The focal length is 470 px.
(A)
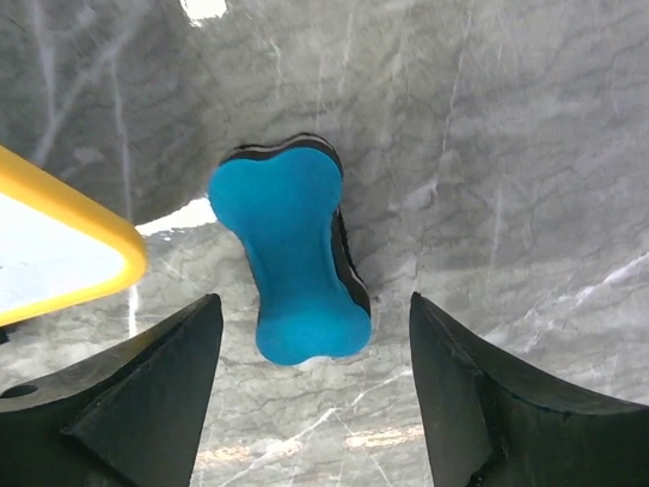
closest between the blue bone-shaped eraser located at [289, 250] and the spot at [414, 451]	The blue bone-shaped eraser located at [289, 250].
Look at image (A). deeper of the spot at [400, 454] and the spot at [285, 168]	The spot at [400, 454].
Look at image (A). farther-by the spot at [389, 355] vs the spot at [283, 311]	36mm.
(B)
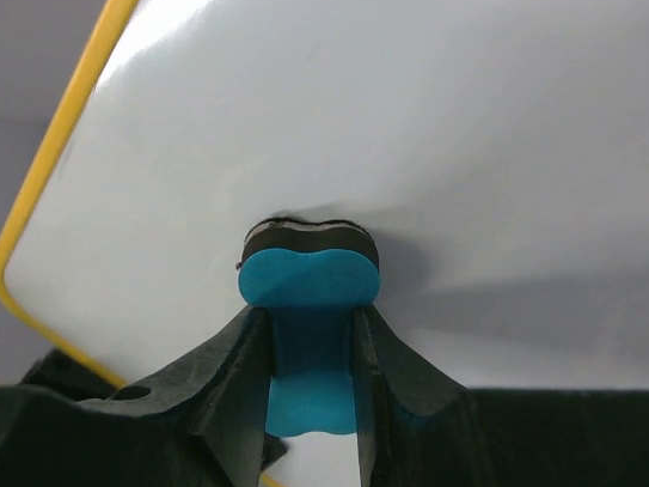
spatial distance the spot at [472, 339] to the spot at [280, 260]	63mm.
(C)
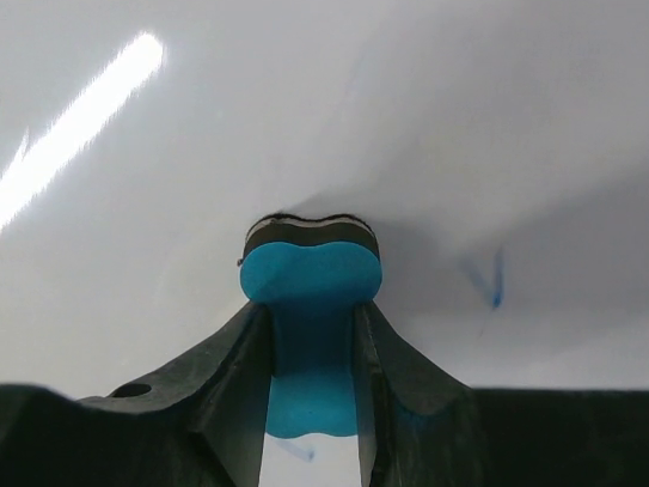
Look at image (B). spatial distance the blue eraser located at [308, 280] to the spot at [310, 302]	7mm.
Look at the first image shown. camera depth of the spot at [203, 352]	131mm.
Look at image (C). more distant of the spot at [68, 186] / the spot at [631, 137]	The spot at [68, 186].
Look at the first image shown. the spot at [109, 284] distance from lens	133mm.
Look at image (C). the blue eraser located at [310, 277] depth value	125mm.
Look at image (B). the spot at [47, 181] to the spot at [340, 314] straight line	103mm.
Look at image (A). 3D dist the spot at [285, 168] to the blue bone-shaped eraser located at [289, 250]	25mm.
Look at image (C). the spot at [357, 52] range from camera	115mm.
